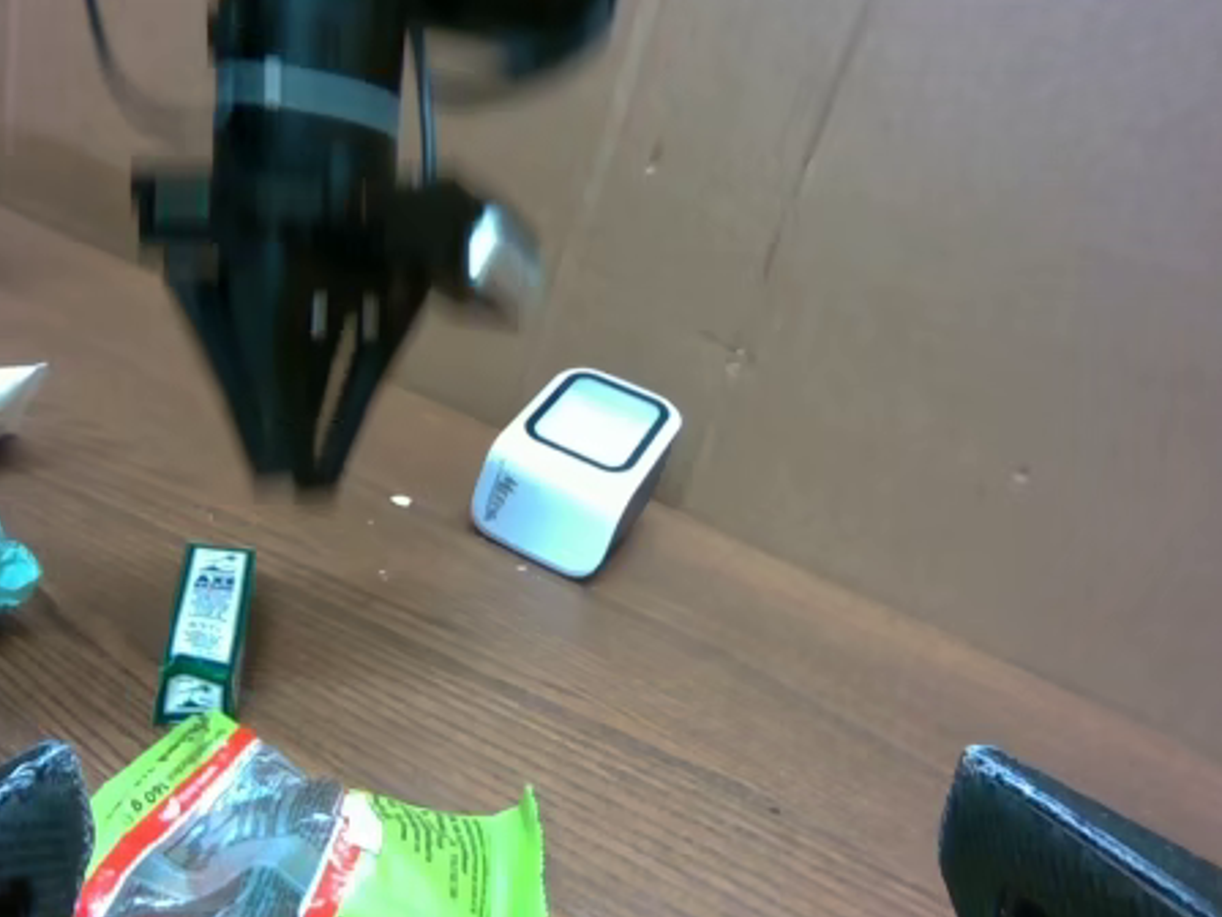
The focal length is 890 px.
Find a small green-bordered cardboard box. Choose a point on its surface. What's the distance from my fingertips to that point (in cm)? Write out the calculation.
Where the fingertips would meet: at (508, 793), depth ≈ 9.5 cm
Small green-bordered cardboard box: at (211, 604), depth ≈ 37.2 cm
Ahead = object depth − fingertip depth = 37.2 − 9.5 = 27.7 cm
Right of the fingertips ≈ -12.6 cm
Down from the fingertips ≈ 2.2 cm
Total distance = √(ahead² + right² + down²) = √(27.7² + (-12.6)² + 2.2²) = 30.5 cm
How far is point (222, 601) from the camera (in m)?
0.373
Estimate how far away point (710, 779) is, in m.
0.396
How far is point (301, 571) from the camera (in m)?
0.460
